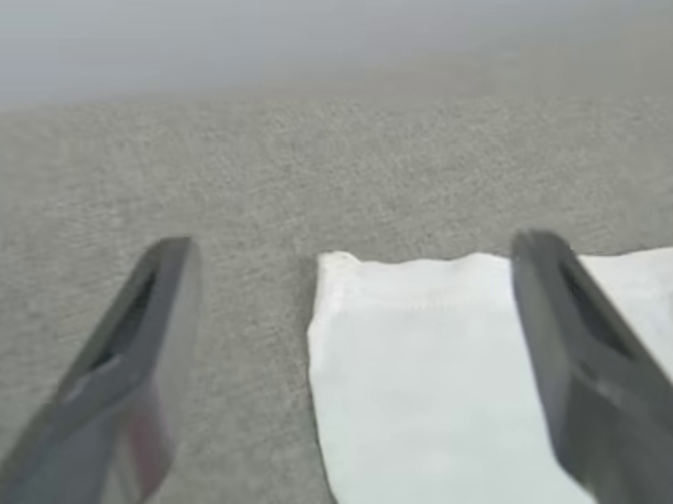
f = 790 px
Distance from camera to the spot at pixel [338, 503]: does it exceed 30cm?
No.
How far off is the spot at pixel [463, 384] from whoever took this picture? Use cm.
Roughly 27.2cm.
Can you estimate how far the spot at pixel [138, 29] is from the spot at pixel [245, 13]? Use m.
Roughly 0.063m.
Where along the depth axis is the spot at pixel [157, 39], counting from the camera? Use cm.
Roughly 44.9cm.
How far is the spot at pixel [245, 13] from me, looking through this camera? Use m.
Roughly 0.456m.
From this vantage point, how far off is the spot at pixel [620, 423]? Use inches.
Roughly 3.0in.
